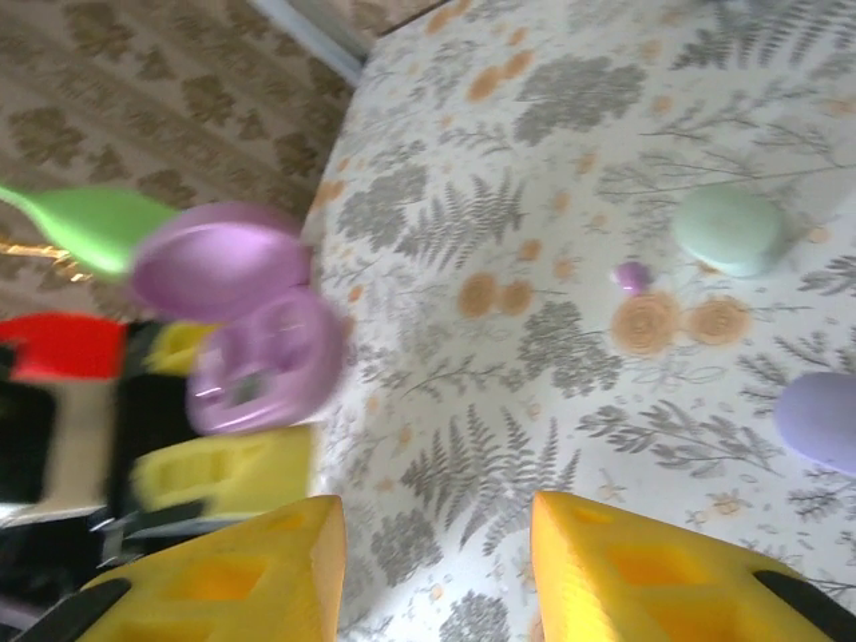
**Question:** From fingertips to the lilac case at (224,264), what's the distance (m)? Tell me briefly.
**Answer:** approx 0.106 meters

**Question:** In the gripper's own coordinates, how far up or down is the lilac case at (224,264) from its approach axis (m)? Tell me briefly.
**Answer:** The gripper should go 0.020 meters up.

